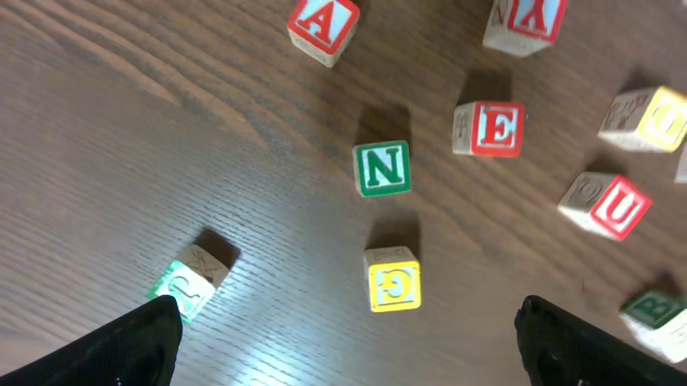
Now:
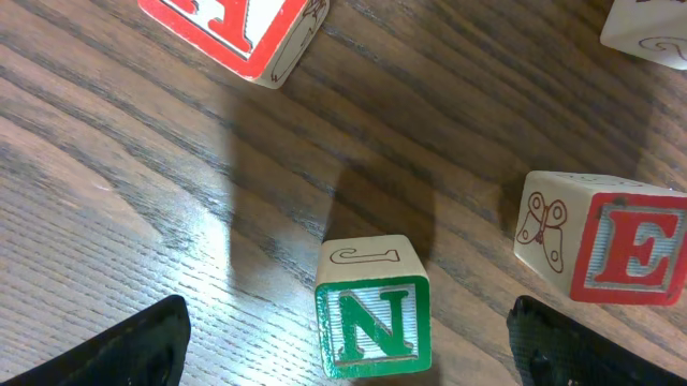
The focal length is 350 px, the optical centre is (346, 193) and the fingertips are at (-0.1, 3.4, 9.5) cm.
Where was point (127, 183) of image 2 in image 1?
[254, 117]
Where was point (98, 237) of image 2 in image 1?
[235, 148]
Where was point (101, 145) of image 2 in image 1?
[242, 97]
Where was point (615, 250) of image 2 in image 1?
[489, 126]
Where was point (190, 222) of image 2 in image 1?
[285, 138]
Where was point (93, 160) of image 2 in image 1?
[238, 105]
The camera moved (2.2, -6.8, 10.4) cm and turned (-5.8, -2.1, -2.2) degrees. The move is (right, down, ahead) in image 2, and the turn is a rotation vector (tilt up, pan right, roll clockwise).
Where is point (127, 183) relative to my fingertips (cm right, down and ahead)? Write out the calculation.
Same point in image 1: (254, 117)
Lens distortion: small
Corrected for the turn = (254, 117) rotated by (5.8, 2.1, 2.2) degrees = (269, 76)
Shift in x = 269 - 127 = 142 px
Pixels from centre = 269 - 346 = -77 px
Depth = (focal length * move right - pixels from centre * move ahead) / shift = (350 * 2.2 - (-77) * 10.4) / 142 = (770 - (-800.8)) / 142 = 1570.8 / 142 = 11.1 cm
Right of the camera = (x - centre x) * depth / focal length = (127 - 346) * 11.1 / 350 = -6.9 cm
Down from the camera = (y - centre y) * depth / focal length = (183 - 193) * 11.1 / 350 = -0.3 cm
From the fingertips = (right, down, depth) - fingertips = (-6.9, -0.3, 11.1) - (-0.1, 3.4, 9.5) = (-6.8, -3.7, 1.6) cm
Between the fingers? no
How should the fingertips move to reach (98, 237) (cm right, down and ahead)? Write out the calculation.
Same point in image 1: (235, 148)
Lens distortion: small
Corrected for the turn = (235, 148) rotated by (5.8, 2.1, 2.2) degrees = (250, 108)
Shift in x = 250 - 98 = 152 px
Pixels from centre = 250 - 346 = -96 px
Depth = (focal length * move right - pixels from centre * move ahead) / shift = (350 * 2.2 - (-96) * 10.4) / 152 = (770 - (-998.4)) / 152 = 1768.4 / 152 = 11.6 cm
Right of the camera = (x - centre x) * depth / focal length = (98 - 346) * 11.6 / 350 = -8.2 cm
Down from the camera = (y - centre y) * depth / focal length = (237 - 193) * 11.6 / 350 = 1.5 cm
From the fingertips = (right, down, depth) - fingertips = (-8.2, 1.5, 11.6) - (-0.1, 3.4, 9.5) = (-8.1, -1.9, 2.1) cm
Between the fingers? no
